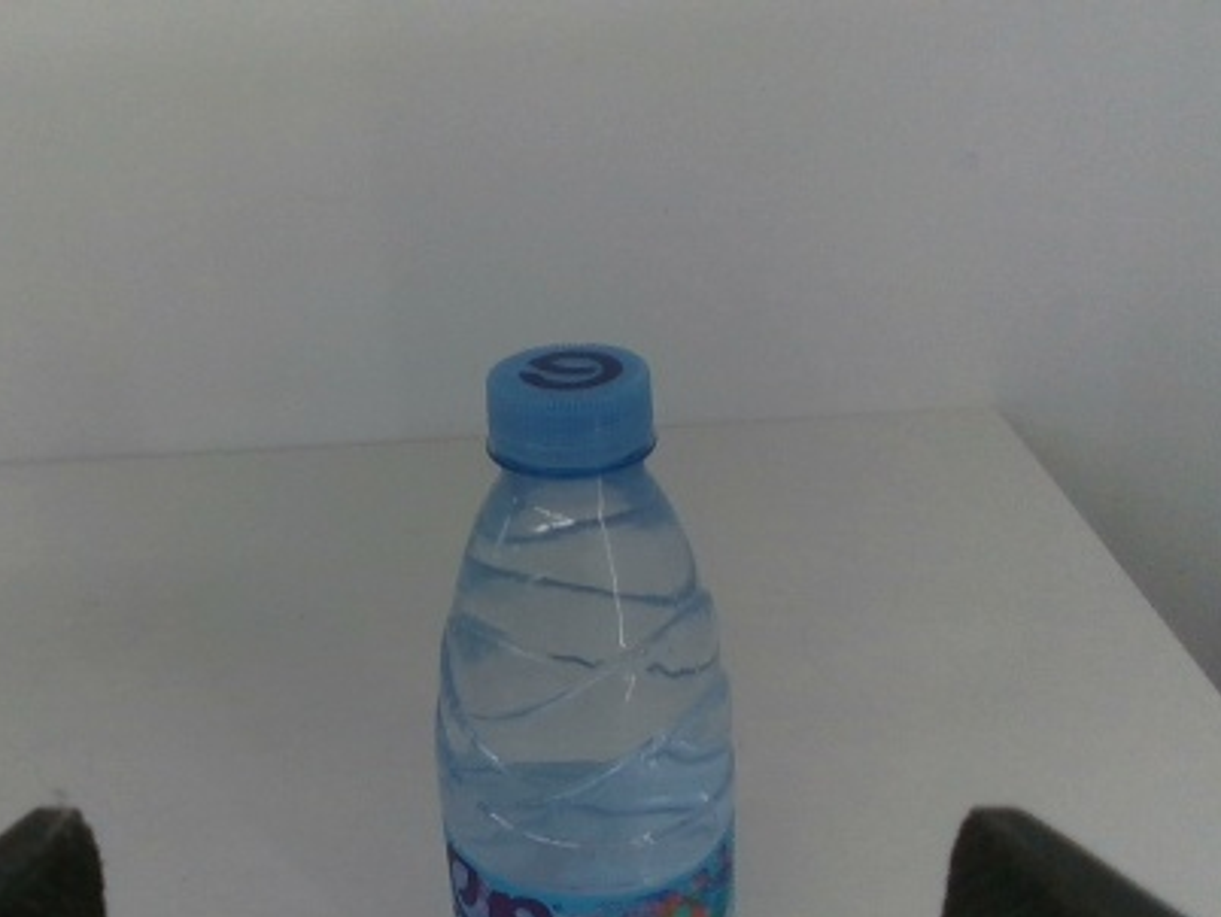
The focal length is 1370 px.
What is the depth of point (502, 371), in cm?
25.5
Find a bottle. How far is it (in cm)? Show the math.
Position in the image: (587, 699)
Opposite edges: (438, 713), (727, 713)
Size in the image = 727 - 438 = 289 px
Real size: about 5.9 cm
Distance = focal length * real size / size in the image = 1370 * 5.9 / 289 = 28.0 cm
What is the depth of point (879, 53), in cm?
55.9
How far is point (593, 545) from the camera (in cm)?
25.6
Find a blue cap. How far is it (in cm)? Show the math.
Position in the image: (566, 390)
Opposite edges: (491, 415), (651, 405)
Size in the image = sqrt((651 - 491)^2 + (415 - 405)^2) = 160 px
Real size: about 2.9 cm
Distance = focal length * real size / size in the image = 1370 * 2.9 / 160 = 24.8 cm
